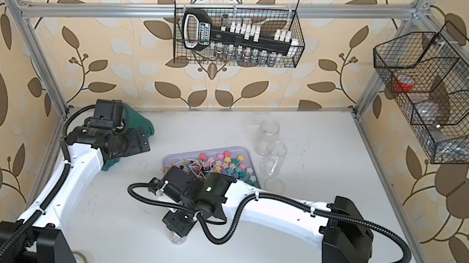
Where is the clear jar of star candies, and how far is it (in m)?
(269, 129), 1.022 m
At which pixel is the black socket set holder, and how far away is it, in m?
(248, 42), 0.841 m
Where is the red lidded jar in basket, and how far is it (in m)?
(405, 84), 0.827 m
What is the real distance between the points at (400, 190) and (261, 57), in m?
0.659
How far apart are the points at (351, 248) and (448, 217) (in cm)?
58.1
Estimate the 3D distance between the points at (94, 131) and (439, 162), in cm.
93.0
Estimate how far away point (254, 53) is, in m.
0.889
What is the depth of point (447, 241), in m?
0.840
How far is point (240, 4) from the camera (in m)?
0.936
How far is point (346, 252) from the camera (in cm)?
46.2
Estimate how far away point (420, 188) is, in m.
0.940
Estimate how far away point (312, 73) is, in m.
1.133
